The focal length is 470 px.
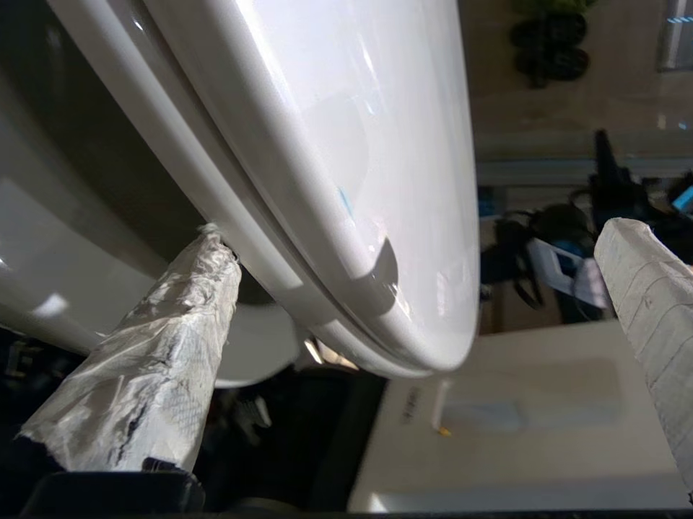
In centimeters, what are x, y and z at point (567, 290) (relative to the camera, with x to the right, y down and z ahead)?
(28.9, 4.1, 59.7)

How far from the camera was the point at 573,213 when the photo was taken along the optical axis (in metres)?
0.600

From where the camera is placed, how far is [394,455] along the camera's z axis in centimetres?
35.1

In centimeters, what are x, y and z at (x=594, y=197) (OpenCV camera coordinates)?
(30.7, -7.8, 56.2)

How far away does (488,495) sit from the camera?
11.73 inches

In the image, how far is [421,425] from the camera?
36.9 cm

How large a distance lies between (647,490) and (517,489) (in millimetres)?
76

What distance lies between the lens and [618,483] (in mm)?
272

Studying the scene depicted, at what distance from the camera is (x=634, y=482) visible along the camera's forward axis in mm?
269

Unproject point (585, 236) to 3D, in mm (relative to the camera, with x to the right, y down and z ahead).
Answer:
(305, -30, 579)

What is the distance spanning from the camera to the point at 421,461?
0.340 metres

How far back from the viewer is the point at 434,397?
391 mm

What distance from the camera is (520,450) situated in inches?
12.50
